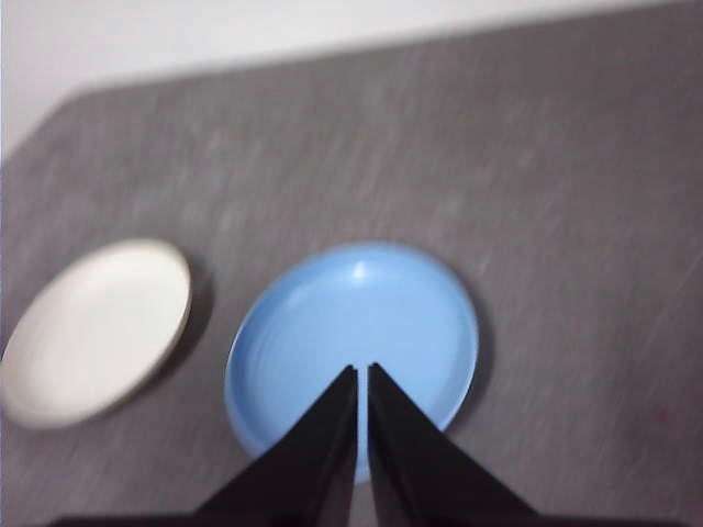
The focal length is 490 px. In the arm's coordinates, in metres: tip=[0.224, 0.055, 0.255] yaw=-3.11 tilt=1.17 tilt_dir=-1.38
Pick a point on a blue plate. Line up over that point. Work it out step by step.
Blue plate: pixel (352, 328)
Spot straight below the gripper: below the picture
Gap right in the picture ≈ -0.083 m
Gap up in the picture ≈ 0.184 m
Picture right, in the arm's axes = (cos(yaw), sin(yaw)) = (cos(-3.11), sin(-3.11)) = (-1.000, -0.032)
Picture up, in the arm's axes = (-sin(yaw), cos(yaw)) = (0.032, -1.000)
Move = gap right × picture right + gap up × picture up = -0.083 × (-1.000, -0.032) + 0.184 × (0.032, -1.000) = (0.089, -0.181) m
Goal = tip + move = (0.224, 0.055) + (0.089, -0.181) = (0.313, -0.126) m
Length of the move = √(0.089² + (-0.181)²) = 0.202 m
Lined up before moving (within 0.02 m)? 0.202 ≥ 0.02, so no
